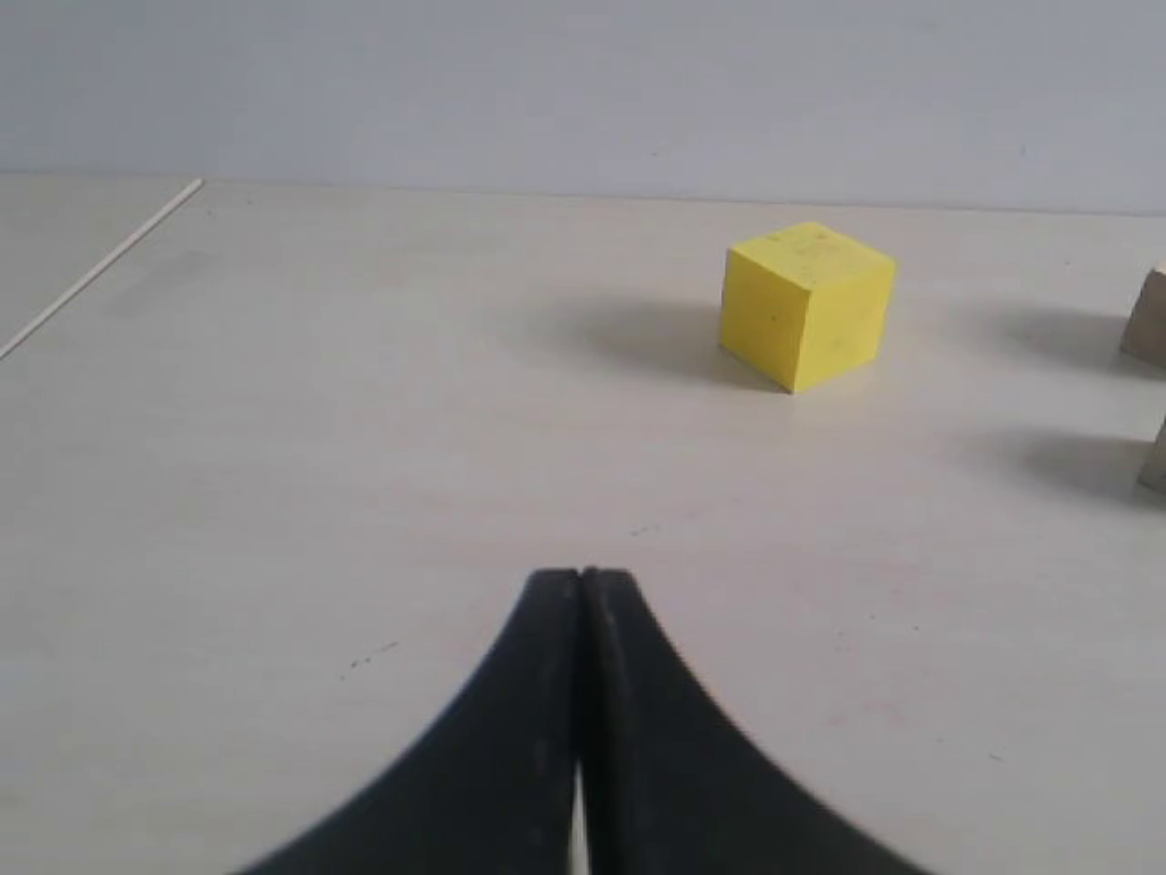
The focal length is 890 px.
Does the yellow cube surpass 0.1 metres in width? No
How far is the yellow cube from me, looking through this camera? ~0.426 metres
